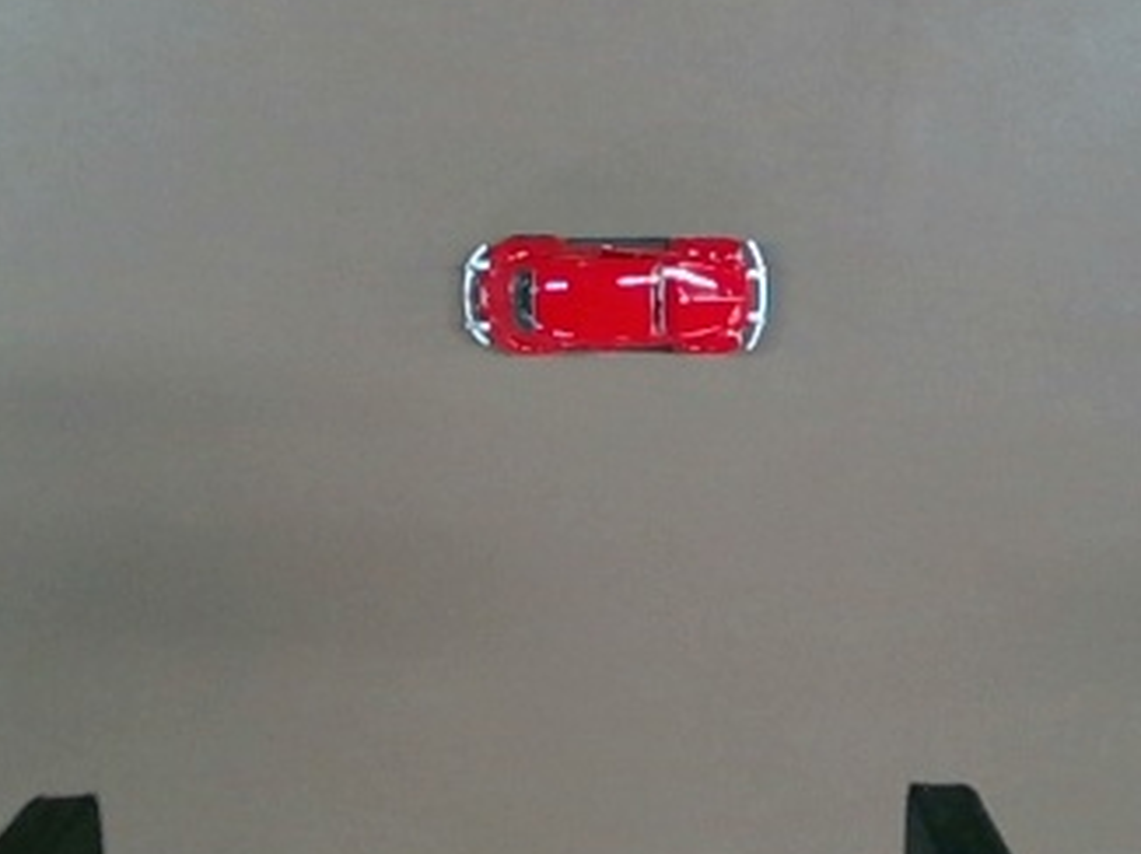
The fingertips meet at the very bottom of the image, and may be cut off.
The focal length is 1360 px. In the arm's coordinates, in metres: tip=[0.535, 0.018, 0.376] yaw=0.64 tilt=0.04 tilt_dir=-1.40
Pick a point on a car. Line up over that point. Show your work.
Car: at (544, 295)
Going straight down, the gripper lands at: (588, 353)
Offset right in the picture ≈ -0.016 m
Offset up in the picture ≈ 0.023 m
Picture right, in the arm's axes = (cos(yaw), sin(yaw)) = (cos(0.64), sin(0.64)) = (0.802, 0.597)
Picture up, in the arm's axes = (-sin(yaw), cos(yaw)) = (-0.597, 0.802)
Move = offset right × picture right + offset up × picture up = -0.016 × (0.802, 0.597) + 0.023 × (-0.597, 0.802) = (-0.027, 0.009) m
New position = tip + move = (0.535, 0.018) + (-0.027, 0.009) = (0.508, 0.027) m
Length of the move = √((-0.027)² + 0.009²) = 0.028 m
Already lined up (within 0.02 m)? 0.028 ≥ 0.02, so no
